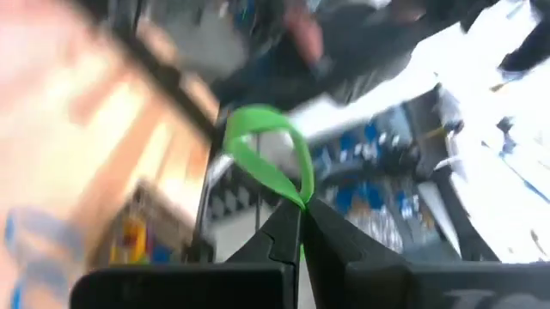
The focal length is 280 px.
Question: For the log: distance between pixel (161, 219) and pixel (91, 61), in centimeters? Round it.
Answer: 28 cm

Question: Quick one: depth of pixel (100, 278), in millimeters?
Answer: 34 mm

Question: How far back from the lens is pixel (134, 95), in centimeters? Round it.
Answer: 50 cm

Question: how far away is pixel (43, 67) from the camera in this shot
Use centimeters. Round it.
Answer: 36 cm

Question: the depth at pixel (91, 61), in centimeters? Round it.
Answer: 44 cm

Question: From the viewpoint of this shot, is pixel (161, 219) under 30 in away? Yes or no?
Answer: Yes

